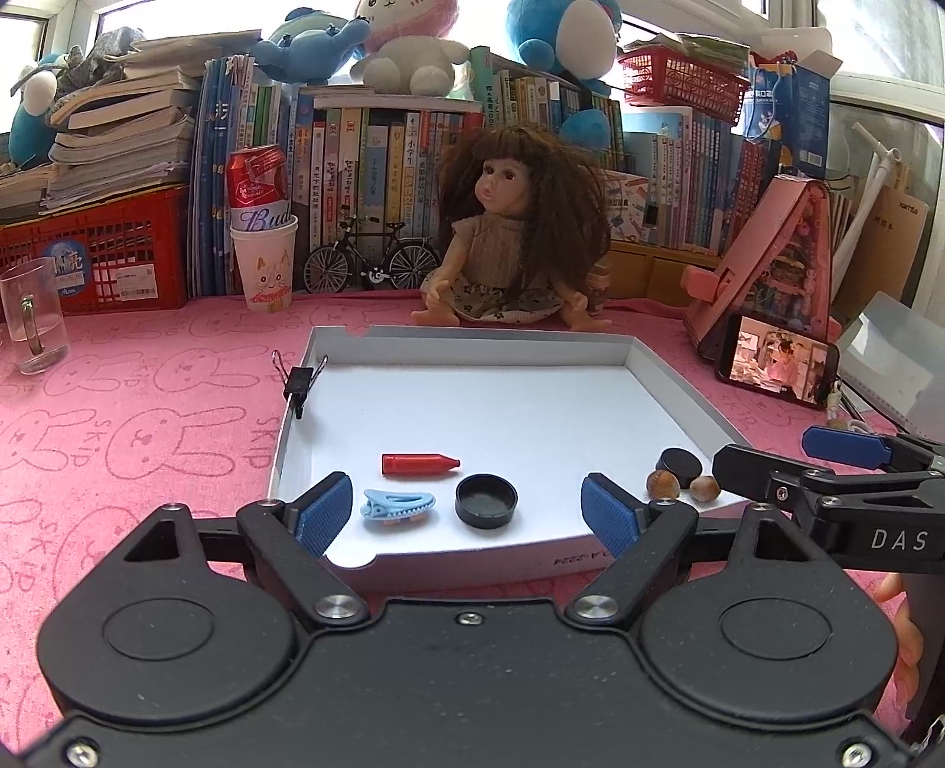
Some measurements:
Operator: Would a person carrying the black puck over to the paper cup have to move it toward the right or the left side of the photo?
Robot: left
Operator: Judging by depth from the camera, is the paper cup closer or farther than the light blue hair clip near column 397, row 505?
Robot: farther
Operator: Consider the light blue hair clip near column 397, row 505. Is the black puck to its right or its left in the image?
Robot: right
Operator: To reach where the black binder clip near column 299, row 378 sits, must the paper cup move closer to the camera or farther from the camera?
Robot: closer
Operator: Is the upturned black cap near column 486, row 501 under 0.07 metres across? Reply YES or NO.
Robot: YES
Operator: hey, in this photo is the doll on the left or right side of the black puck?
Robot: left
